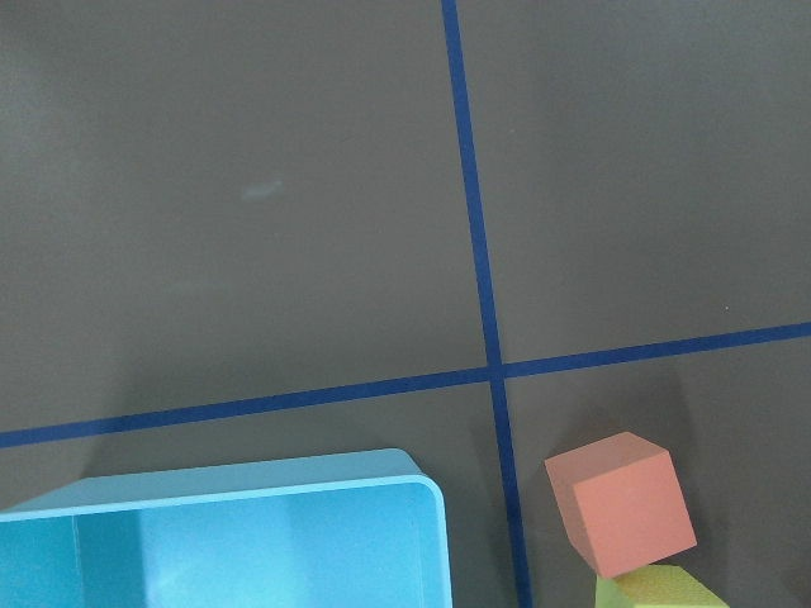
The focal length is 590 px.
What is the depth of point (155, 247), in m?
0.396
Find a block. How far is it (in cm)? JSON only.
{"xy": [617, 493], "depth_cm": 35.5}
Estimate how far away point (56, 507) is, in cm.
30.2
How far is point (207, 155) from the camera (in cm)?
39.8
